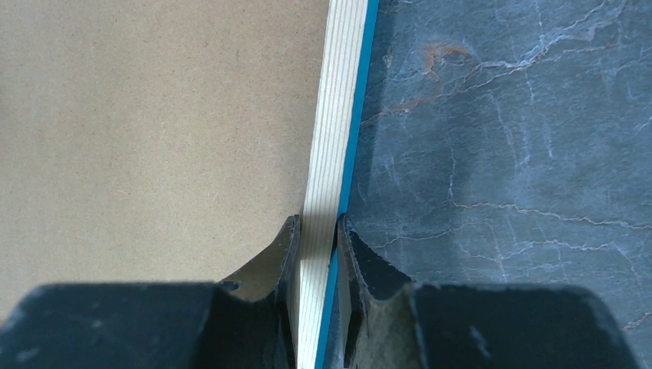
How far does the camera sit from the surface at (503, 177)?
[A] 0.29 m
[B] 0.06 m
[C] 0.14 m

[C]

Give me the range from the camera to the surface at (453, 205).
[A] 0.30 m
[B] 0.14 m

[B]

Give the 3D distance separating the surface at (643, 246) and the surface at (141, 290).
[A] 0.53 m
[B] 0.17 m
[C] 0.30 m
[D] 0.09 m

[B]

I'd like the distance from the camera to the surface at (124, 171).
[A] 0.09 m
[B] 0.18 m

[B]

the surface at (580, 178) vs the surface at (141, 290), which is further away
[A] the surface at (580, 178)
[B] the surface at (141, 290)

[A]

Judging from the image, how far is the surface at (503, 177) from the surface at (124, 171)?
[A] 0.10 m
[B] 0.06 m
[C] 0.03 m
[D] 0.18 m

[D]

